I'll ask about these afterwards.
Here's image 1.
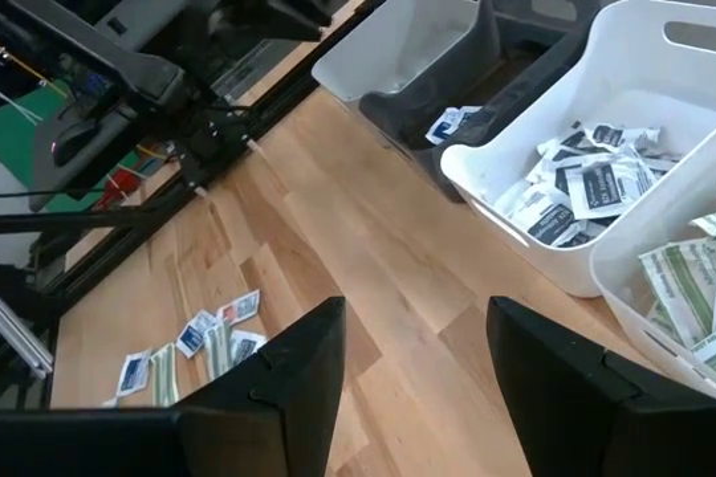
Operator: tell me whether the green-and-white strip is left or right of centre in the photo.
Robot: left
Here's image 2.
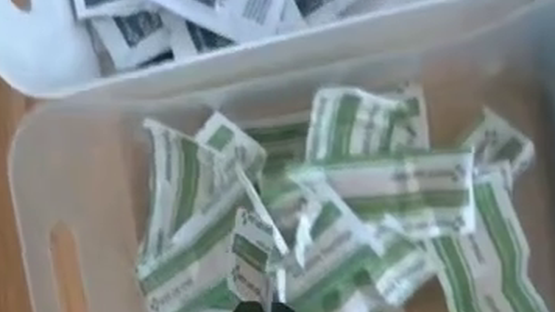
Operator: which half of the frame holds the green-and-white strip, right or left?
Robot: right
